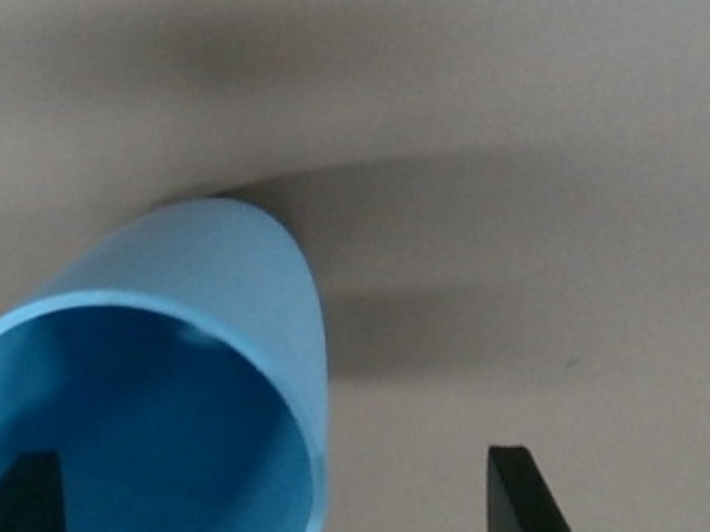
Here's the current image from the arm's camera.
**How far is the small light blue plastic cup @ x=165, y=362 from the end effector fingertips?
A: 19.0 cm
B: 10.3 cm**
B

